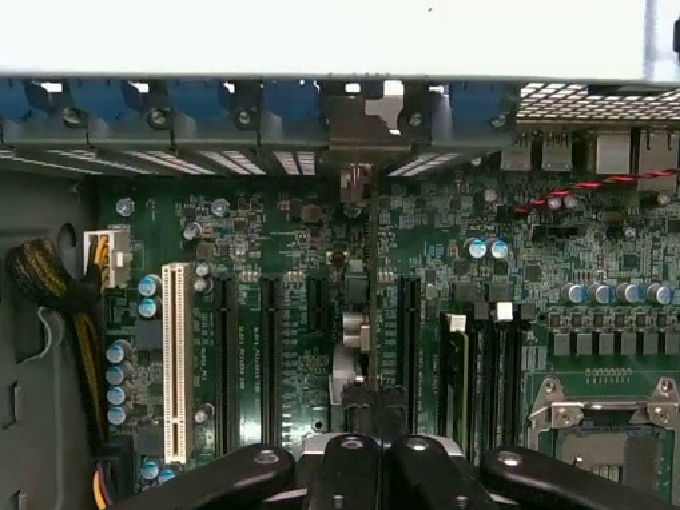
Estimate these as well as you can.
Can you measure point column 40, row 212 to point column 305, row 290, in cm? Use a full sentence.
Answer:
From point column 40, row 212 to point column 305, row 290 it is 10.9 centimeters.
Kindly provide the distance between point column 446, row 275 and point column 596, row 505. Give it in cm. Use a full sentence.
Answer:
distance from point column 446, row 275 to point column 596, row 505 is roughly 15.7 centimeters
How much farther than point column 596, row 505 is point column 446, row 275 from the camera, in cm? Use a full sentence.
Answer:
The depth offset of point column 446, row 275 relative to point column 596, row 505 is 15.3 centimeters.
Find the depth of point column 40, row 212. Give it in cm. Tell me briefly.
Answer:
The depth at point column 40, row 212 is 19.3 centimeters.
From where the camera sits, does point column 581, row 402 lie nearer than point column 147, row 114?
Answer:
No.
